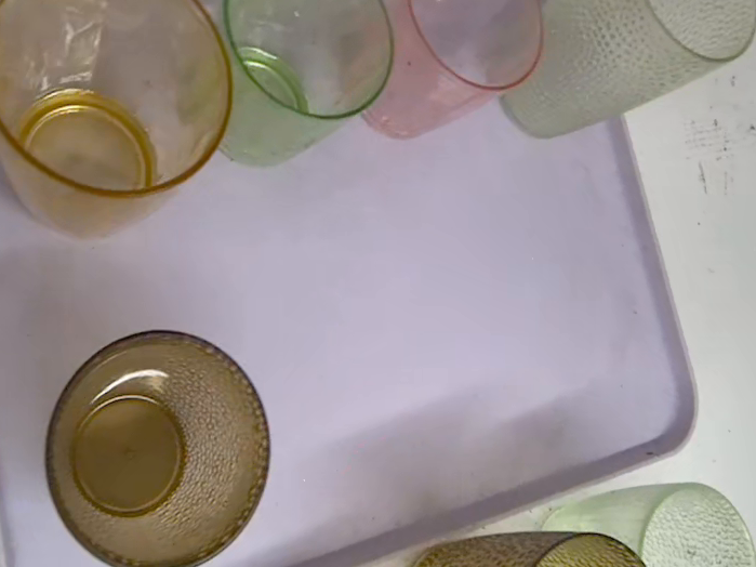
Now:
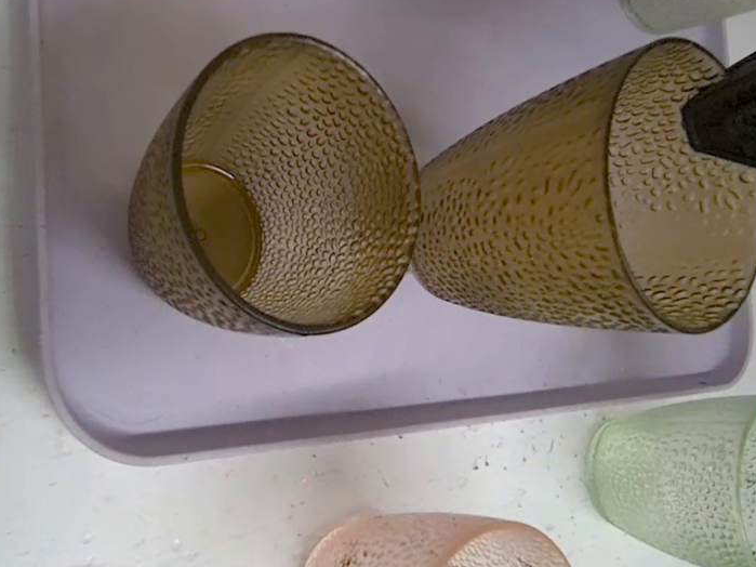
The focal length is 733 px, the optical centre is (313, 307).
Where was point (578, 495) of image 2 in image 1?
out of view
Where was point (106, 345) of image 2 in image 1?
[63, 564]
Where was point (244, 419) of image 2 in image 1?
out of view
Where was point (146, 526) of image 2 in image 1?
out of view
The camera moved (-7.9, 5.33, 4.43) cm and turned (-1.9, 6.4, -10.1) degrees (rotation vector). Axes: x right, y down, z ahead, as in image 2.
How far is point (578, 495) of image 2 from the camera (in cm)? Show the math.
In image 1: out of view, so can't triangulate
Estimated depth ≈ 34.7 cm
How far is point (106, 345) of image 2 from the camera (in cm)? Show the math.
In image 1: (63, 564)
Lens distortion: small, but non-square pixels can throw off triangulation
Estimated depth ≈ 23.6 cm
